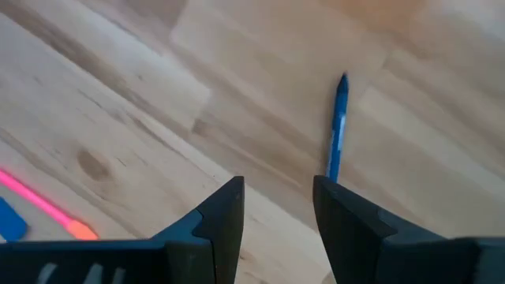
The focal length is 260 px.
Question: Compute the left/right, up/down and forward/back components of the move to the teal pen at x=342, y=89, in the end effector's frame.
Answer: right 4.6 cm, up 2.9 cm, forward 7.5 cm

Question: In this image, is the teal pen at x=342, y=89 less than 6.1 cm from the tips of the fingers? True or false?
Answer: false

